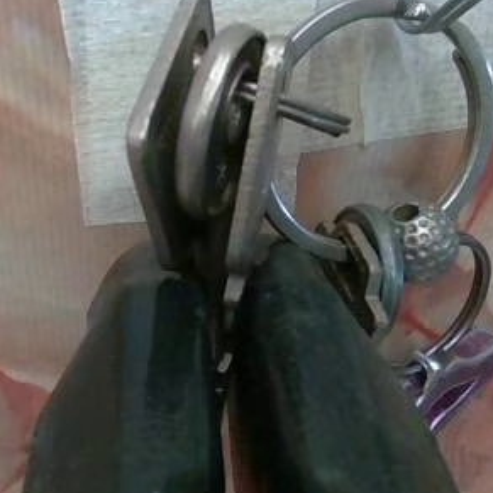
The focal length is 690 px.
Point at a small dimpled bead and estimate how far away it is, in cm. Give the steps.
Pixel: (426, 231)
Edge pixels: (419, 205), (437, 276)
Apparent size = √((437 − 419)² + (276 − 205)²) = 73 px
Physical size ≈ 1.2 cm
Distance from the camera = focal length × physical size ÷ apparent size = 690 × 1.2 ÷ 73 = 11.3 cm
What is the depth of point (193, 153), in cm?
8.5
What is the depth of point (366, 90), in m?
0.11
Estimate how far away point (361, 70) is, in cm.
10.6
